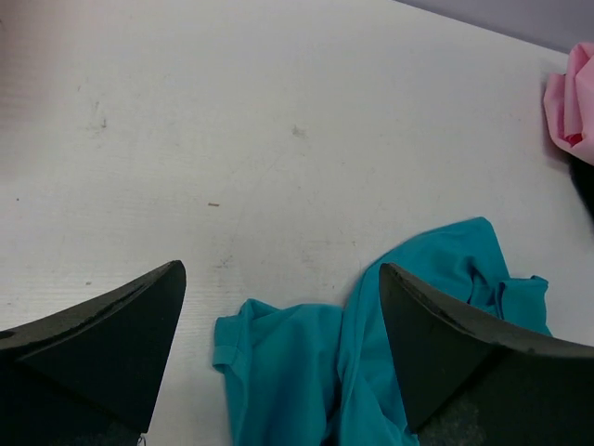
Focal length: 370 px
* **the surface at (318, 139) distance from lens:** 40.8 centimeters.
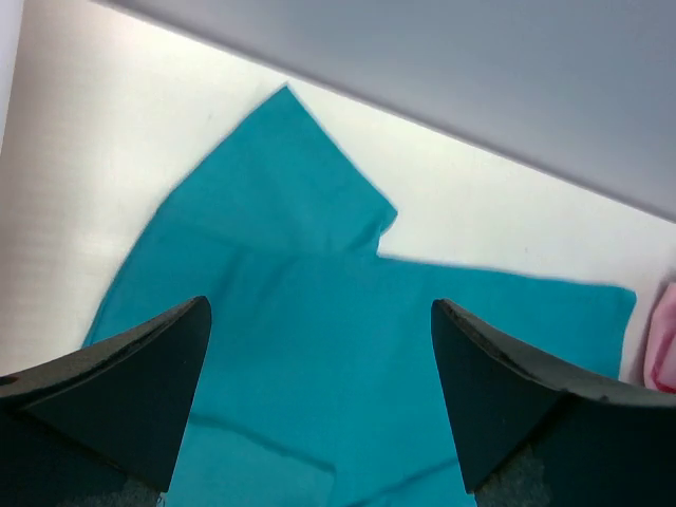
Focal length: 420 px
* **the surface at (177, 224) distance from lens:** 30.5 centimeters.
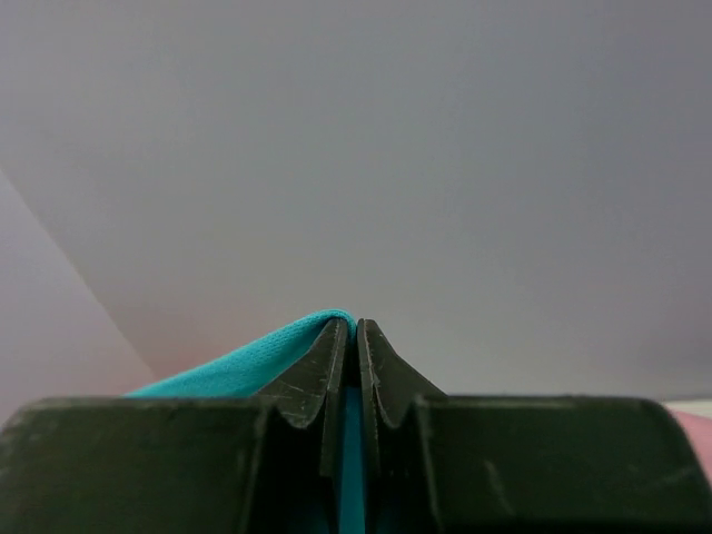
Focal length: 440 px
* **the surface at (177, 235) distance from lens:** 78.7 centimeters.
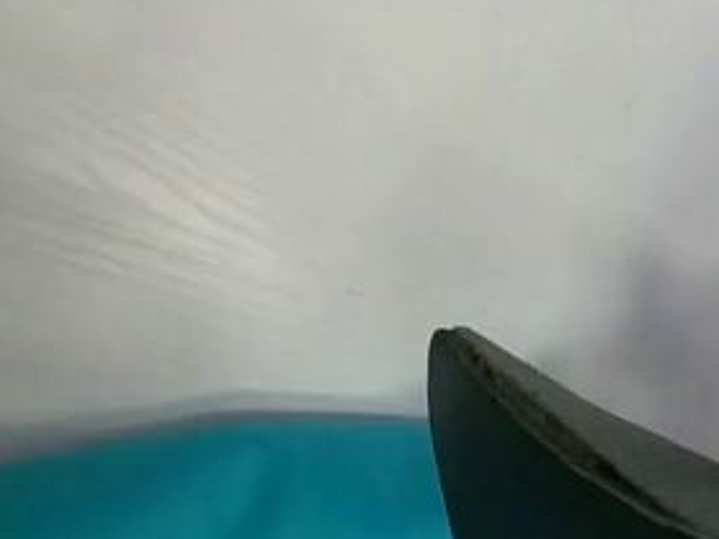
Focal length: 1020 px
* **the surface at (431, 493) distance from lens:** 28.8 centimeters.
